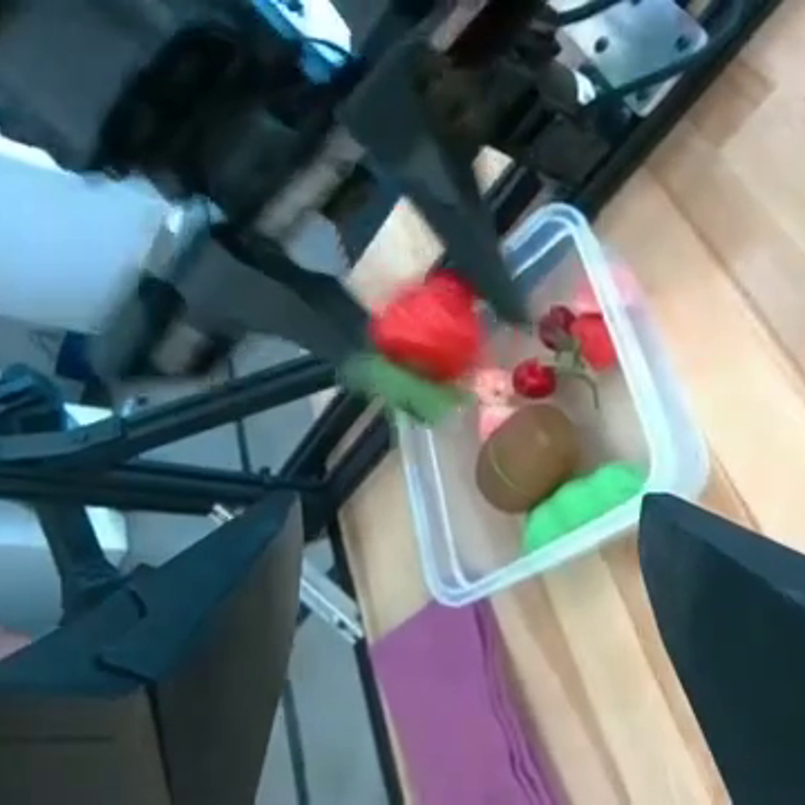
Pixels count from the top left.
The jaws are nearer to one of the brown kiwi-like ball and the tupperware, namely the tupperware.
